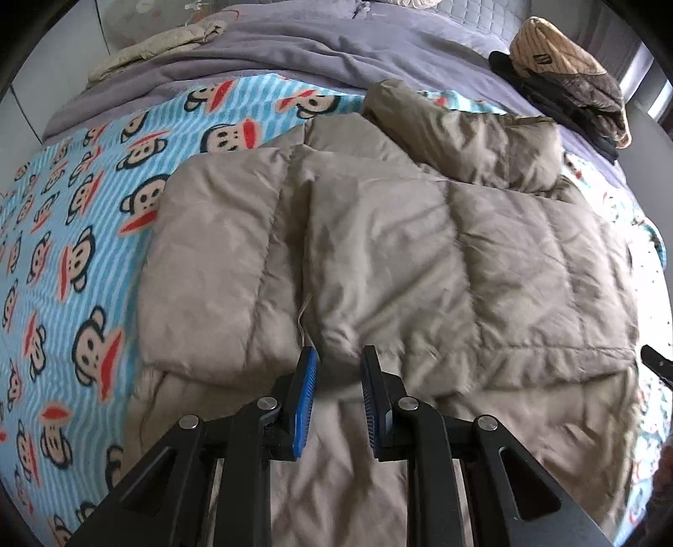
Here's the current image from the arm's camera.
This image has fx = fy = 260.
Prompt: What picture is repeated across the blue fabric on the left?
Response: Cartoon monkey faces

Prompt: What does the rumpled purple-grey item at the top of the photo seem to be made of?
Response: Soft woven fabric

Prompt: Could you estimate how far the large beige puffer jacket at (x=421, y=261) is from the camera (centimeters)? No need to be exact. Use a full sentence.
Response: The camera is separated from the large beige puffer jacket at (x=421, y=261) by 14cm.

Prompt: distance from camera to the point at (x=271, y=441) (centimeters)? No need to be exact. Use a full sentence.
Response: Along the camera's viewing axis, the point at (x=271, y=441) is 7cm out.

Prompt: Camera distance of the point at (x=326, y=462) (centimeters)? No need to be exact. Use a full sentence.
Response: Measured from the camera, the point at (x=326, y=462) is 12cm away.

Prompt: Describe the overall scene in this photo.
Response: A folded beige-grey puffer garment lies on top of blue fabric printed with cartoon monkeys. Two black gripper fingers reach in from the bottom, one with a bright blue tip. Behind them are rumpled purple-grey fabric and a bundle of tan and black cloth.

